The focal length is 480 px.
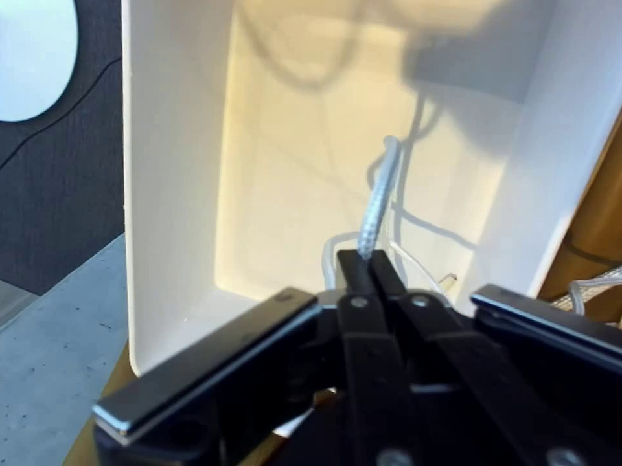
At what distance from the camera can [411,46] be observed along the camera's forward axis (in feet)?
1.340

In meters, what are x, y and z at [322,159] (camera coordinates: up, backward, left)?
(0.072, -0.464, -0.011)

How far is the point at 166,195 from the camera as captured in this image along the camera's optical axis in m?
0.411

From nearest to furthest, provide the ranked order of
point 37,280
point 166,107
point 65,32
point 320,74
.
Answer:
1. point 166,107
2. point 320,74
3. point 65,32
4. point 37,280

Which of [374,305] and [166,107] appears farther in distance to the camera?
[166,107]

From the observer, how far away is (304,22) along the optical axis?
420mm

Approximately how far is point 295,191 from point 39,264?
145.9 centimetres

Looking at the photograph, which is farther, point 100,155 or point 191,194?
point 100,155

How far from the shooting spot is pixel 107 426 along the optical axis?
82 mm

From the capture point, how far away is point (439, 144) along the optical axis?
43.3 cm

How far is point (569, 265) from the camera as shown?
46.1 cm

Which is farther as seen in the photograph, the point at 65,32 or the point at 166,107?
the point at 65,32

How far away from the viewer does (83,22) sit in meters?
1.211

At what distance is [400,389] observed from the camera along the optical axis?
0.088 meters

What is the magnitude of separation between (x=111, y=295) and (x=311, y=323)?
0.840 meters

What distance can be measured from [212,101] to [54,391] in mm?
502

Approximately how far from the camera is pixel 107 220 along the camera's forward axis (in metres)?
1.470

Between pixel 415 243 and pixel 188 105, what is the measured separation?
252 mm

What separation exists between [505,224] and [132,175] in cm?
29.7

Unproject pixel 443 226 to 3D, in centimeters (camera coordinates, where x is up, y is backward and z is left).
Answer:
(0.7, -46.2, -12.6)

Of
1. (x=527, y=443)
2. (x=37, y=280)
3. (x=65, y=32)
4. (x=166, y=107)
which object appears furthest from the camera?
(x=37, y=280)

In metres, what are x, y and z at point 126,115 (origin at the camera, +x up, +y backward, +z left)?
(0.085, -0.335, 0.133)

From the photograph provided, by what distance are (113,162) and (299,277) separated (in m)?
1.059
